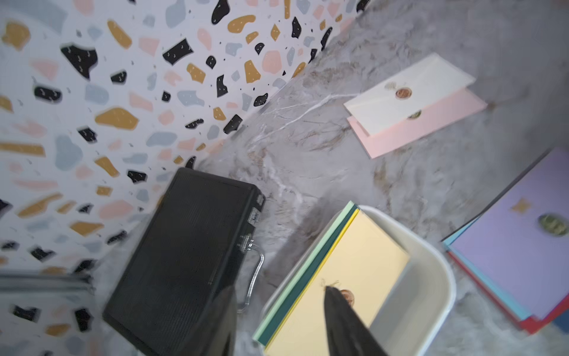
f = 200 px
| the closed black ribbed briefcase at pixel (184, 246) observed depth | 35.3 cm |
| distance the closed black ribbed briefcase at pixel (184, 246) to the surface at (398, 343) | 34.7 cm |
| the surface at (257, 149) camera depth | 47.8 cm |
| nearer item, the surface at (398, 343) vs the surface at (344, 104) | the surface at (398, 343) |
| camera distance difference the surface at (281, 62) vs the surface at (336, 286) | 23.9 cm |
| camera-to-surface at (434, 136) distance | 37.3 cm |
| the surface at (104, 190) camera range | 41.5 cm |
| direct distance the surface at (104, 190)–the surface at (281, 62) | 48.9 cm |
